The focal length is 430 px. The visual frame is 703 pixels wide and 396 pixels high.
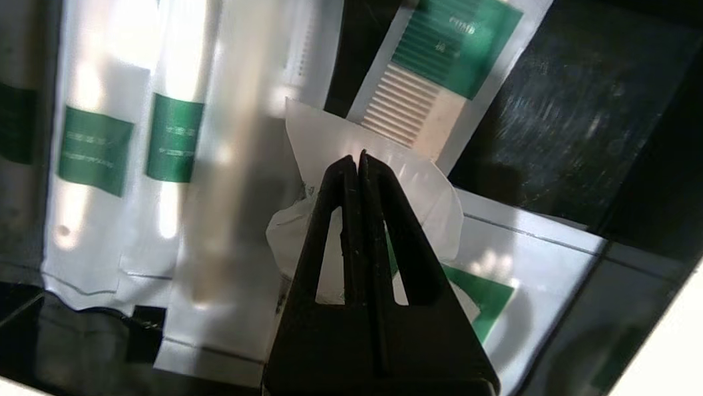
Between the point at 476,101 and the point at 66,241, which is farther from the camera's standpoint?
the point at 66,241

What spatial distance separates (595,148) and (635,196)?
19 millimetres

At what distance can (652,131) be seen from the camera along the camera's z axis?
5.47 inches

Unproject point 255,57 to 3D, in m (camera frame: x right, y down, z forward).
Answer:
(-0.030, -0.044, 0.133)

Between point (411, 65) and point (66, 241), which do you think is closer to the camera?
point (411, 65)

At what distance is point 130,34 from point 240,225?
7.3 cm

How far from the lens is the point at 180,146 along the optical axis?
0.457 ft

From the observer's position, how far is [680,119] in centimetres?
13.2

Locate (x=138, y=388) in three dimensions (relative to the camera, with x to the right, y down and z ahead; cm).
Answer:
(-7.8, 7.0, 15.3)

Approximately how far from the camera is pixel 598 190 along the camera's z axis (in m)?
0.145

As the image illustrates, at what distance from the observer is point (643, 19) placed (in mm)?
130

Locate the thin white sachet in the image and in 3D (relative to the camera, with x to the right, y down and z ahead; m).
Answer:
(329, 141), at (-0.007, -0.018, 0.138)

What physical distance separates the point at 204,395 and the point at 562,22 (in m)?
0.176

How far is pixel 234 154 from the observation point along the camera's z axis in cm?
14.5

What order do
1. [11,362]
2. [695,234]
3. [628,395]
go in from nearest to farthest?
[695,234] < [11,362] < [628,395]

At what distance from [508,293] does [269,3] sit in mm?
124

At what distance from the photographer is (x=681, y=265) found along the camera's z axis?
0.130 m

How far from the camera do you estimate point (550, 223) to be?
0.148 m
